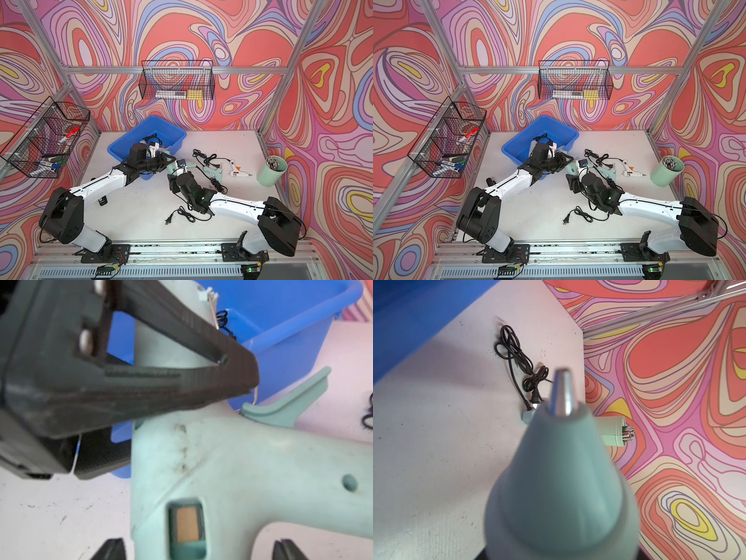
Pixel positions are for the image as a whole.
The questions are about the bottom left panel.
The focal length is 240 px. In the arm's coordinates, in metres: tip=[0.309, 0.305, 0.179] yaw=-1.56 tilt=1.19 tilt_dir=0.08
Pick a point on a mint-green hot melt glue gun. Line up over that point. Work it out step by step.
Mint-green hot melt glue gun: at (242, 464)
Where the gripper would land: (205, 553)
Offset right in the image ~ 0.018 m
Offset up in the image ~ 0.019 m
Image right, in the arm's axes = (cos(yaw), sin(yaw)) = (cos(-1.56), sin(-1.56)) = (0.011, -1.000)
Image up, in the arm's axes = (-sin(yaw), cos(yaw)) = (1.000, 0.011)
Move = offset right * image right + offset up * image up = 0.018 * (0.011, -1.000) + 0.019 * (1.000, 0.011) = (0.019, -0.018) m
Target = tip + move = (0.309, 0.305) + (0.019, -0.018) = (0.328, 0.287) m
Distance to move = sqrt(0.019**2 + (-0.018)**2) = 0.026 m
Lined up already (within 0.02 m)? 0.026 >= 0.02, so no
